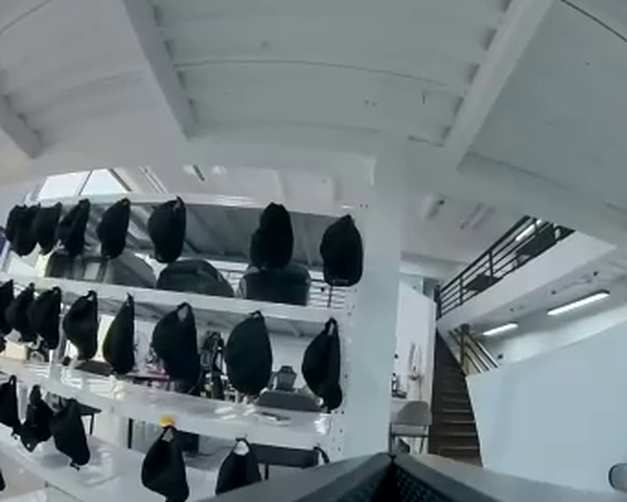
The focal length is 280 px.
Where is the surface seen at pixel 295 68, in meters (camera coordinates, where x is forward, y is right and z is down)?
(1.625, -0.147, -1.085)

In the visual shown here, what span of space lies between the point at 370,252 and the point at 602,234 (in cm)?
215.6

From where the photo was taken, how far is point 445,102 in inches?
61.22

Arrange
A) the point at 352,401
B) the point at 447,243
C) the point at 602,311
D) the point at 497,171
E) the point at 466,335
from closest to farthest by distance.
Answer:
the point at 352,401 < the point at 497,171 < the point at 602,311 < the point at 466,335 < the point at 447,243

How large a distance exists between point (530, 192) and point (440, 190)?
0.72 m

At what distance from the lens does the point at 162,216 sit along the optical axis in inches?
41.18

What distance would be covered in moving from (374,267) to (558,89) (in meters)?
1.51

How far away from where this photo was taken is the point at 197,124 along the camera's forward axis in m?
2.08

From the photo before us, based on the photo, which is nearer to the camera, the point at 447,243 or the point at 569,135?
the point at 569,135

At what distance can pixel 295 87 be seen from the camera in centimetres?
173.8

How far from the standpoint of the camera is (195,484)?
1023 mm

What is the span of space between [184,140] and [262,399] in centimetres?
181.1

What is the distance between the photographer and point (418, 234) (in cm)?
609.1

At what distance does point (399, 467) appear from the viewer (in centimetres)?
7.6

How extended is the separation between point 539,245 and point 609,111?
8.942ft

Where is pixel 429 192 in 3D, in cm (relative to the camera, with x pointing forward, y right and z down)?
(186.6, 78.6, -44.1)

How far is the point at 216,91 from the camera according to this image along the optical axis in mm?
1839

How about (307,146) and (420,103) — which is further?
(307,146)

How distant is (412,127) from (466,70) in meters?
0.52

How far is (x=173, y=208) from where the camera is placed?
1.09 m

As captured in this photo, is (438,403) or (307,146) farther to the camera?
(438,403)

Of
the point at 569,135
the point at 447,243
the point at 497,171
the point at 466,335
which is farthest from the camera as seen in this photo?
the point at 447,243

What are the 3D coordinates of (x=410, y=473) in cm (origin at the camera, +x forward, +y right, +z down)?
(7.0, 3.0, 7.5)
